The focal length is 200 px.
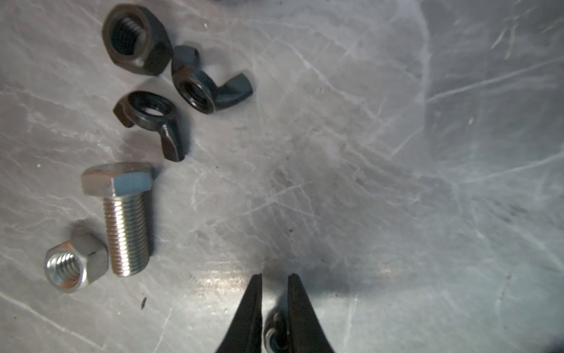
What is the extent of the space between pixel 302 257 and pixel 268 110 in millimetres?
70

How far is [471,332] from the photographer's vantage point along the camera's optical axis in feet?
0.34

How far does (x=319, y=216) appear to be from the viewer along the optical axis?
10.0 cm

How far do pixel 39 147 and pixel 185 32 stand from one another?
99 mm

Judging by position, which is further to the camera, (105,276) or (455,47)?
(105,276)

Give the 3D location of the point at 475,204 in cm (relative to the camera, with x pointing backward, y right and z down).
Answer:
(-9.6, 8.9, 1.2)

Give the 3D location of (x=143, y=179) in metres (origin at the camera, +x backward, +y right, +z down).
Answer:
(-0.087, -0.062, 0.001)

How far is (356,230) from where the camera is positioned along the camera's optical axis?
100 mm

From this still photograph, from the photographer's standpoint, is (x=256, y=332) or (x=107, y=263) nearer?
(x=256, y=332)

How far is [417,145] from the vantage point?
0.308 feet

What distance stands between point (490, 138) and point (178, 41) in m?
0.15

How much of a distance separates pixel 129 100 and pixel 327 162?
0.297ft

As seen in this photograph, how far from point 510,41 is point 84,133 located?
0.20 metres

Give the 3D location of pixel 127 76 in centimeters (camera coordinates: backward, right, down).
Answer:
(-9.6, -7.7, -4.7)

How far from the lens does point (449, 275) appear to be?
10.0 centimetres

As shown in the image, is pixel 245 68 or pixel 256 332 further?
pixel 245 68

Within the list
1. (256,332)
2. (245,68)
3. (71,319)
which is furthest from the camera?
(71,319)

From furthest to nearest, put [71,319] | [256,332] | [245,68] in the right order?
[71,319], [245,68], [256,332]

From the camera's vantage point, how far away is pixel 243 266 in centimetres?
10.5

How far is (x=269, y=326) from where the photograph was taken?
0.10 m

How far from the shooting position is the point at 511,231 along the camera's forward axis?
0.10m

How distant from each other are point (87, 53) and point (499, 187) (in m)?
0.21

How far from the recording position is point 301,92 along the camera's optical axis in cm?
9.3
